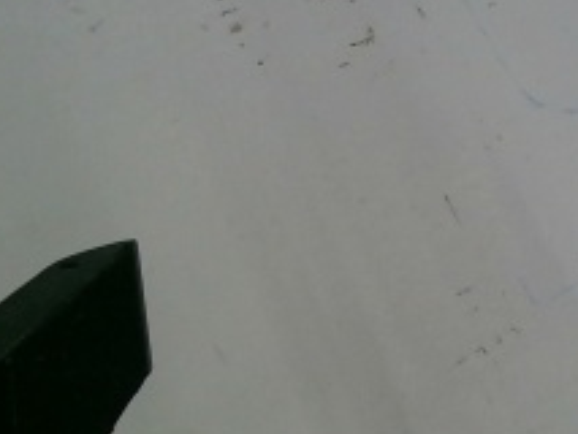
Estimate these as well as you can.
distance from camera to the point at (294,410) = 254 mm
the point at (549,47) range from camera = 297 mm
the point at (118,261) camera distance = 89 mm
the point at (242,332) distance from lens = 264 mm
the point at (28,169) depth = 287 mm
camera-to-point at (199,204) distance = 280 mm
